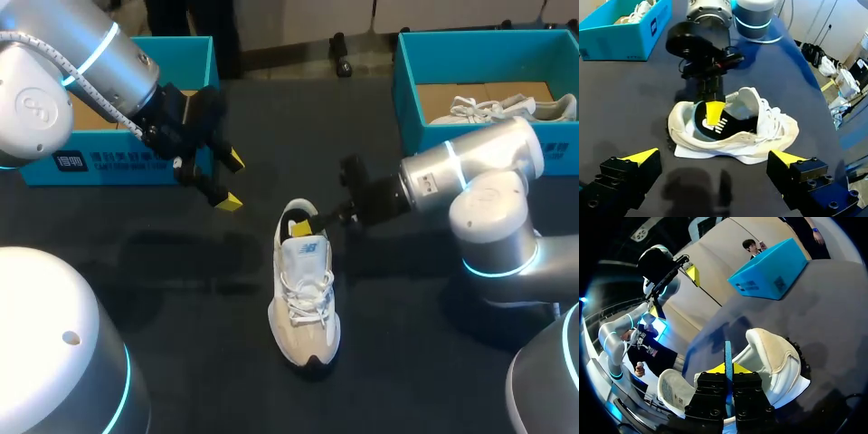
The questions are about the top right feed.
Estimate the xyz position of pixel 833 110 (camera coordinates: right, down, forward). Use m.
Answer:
(0.951, 0.040, 1.054)

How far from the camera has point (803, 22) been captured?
72.29 inches

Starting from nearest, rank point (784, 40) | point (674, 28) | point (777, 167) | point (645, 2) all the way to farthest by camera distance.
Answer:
1. point (777, 167)
2. point (674, 28)
3. point (645, 2)
4. point (784, 40)

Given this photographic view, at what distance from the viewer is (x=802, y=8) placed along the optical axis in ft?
5.416

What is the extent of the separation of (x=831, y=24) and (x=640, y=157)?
110.29 inches

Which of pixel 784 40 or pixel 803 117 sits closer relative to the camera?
pixel 803 117

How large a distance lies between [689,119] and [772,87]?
1.014 ft

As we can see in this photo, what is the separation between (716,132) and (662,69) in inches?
11.23

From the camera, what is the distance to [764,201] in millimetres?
276

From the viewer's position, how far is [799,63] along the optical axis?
57.2cm

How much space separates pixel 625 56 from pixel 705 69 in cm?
33.3

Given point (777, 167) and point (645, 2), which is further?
point (645, 2)

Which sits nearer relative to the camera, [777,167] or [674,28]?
[777,167]

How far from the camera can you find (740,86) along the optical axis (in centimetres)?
43.3

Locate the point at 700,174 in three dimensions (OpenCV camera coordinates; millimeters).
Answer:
(-45, 136, 287)

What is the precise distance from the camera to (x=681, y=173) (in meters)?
0.280

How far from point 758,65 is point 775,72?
0.067 metres

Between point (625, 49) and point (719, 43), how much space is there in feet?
1.113

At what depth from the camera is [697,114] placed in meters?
0.232

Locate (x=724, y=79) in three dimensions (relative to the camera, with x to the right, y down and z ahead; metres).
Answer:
(0.004, -0.084, 0.437)

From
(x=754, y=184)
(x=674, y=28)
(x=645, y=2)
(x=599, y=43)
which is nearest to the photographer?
(x=674, y=28)

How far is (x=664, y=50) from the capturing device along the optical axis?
1.513 feet

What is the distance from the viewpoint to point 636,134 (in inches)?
11.77
